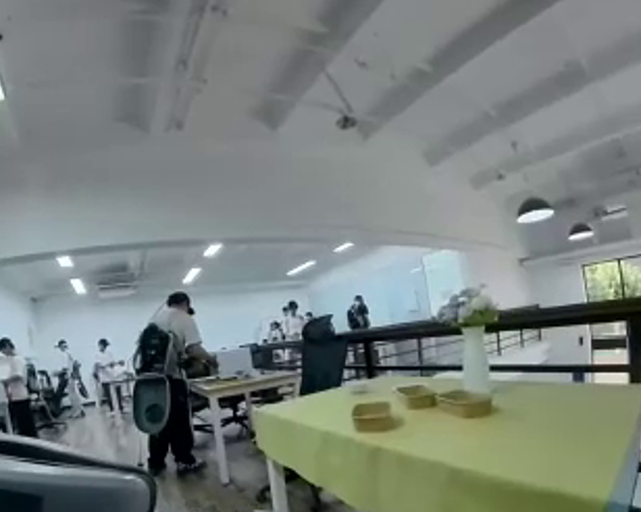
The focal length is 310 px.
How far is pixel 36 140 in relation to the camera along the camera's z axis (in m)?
2.320

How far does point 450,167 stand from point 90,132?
5.189 meters

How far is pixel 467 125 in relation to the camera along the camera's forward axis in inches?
185.20

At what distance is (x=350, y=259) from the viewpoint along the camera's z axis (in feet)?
20.213

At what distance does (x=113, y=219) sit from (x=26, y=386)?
261.8 cm

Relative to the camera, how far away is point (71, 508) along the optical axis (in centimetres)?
5.8

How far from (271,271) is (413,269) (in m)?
2.735

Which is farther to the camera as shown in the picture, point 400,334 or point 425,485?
point 400,334

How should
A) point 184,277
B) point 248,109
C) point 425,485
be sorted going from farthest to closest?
point 184,277
point 248,109
point 425,485

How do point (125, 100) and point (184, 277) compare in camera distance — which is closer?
point (125, 100)

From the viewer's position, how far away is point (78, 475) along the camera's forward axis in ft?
0.220

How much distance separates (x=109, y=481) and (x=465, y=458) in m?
0.668

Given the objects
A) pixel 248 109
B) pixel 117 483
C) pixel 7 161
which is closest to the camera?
pixel 117 483

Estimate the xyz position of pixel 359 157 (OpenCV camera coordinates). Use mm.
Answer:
(560, -1394, 4701)

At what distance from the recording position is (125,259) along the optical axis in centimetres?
451.5

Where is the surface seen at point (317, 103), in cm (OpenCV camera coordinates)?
(1.7, -147.5, 312.4)

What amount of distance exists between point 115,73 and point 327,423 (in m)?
2.985

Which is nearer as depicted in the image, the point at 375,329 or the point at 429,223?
the point at 375,329

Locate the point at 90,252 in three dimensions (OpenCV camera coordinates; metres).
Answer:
(-2.052, -0.147, 2.426)

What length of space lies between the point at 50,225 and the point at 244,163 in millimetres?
2124

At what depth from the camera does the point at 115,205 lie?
101.63 inches

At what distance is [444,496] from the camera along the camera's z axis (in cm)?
51.0

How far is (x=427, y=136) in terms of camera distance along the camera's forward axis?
496.7 cm
